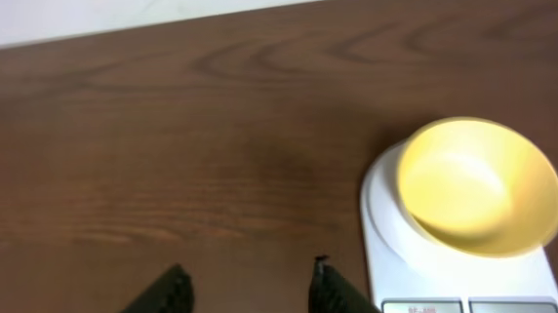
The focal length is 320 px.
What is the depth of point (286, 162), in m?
0.377
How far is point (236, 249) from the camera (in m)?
0.344
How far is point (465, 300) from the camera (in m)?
0.274
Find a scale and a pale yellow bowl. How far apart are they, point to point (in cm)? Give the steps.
Scale: pixel (465, 300), depth ≈ 27.4 cm
Pale yellow bowl: pixel (478, 181), depth ≈ 29.0 cm
Offset across the image ≈ 10.6 cm
Depth offset = 29.0 - 27.4 = 1.6 cm
Straight-line distance = √(offset across the image² + depth offset²) = √(10.6² + 1.6²) = 10.7 cm
